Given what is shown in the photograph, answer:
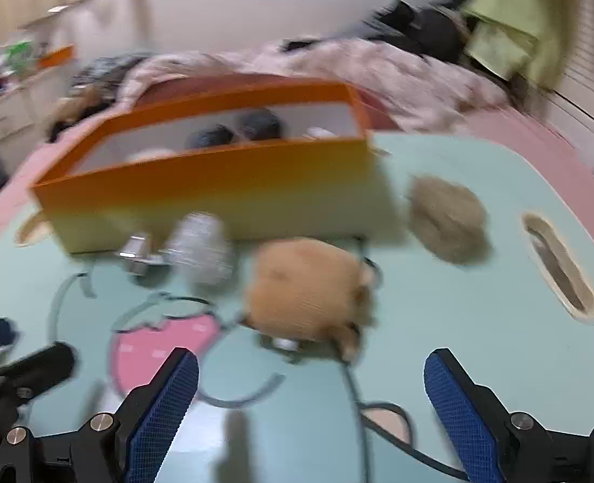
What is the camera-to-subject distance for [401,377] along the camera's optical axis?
0.433 feet

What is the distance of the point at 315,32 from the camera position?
1154mm

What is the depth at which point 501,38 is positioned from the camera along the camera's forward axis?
2.415ft

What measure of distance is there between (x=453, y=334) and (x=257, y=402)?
97 mm

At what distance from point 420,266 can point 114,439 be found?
168 millimetres

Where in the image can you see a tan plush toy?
(308,288)

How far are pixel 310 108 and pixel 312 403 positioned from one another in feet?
0.754

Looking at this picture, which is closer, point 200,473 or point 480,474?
point 480,474

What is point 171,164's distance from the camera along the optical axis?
0.587 feet

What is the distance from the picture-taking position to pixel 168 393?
8.0 cm

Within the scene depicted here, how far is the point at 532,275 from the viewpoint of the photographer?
16.1cm

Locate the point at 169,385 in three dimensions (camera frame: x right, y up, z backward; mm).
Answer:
(-35, -39, -81)

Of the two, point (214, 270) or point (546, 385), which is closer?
point (546, 385)

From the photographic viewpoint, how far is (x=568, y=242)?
17.6 centimetres

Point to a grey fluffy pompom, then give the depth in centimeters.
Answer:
(449, 217), 16.4 centimeters

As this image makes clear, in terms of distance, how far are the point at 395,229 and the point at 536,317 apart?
0.334 ft

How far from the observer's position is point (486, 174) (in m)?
0.245

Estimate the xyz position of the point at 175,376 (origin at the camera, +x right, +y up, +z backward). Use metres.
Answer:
(-0.035, -0.038, -0.086)

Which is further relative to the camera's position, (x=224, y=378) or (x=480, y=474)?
(x=224, y=378)
